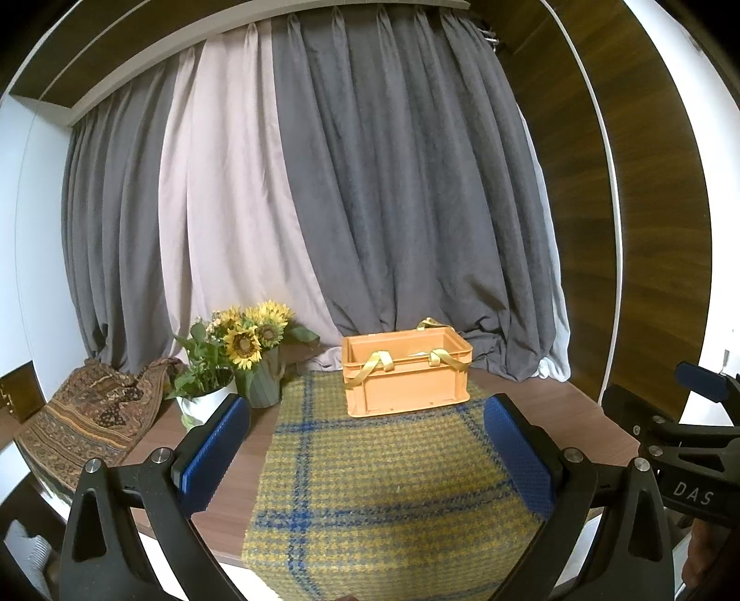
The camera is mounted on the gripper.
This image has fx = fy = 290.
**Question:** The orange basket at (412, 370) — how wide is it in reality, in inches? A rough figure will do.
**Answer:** Around 11in.

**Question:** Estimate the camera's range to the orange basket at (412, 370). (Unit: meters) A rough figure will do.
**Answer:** Around 0.60m.

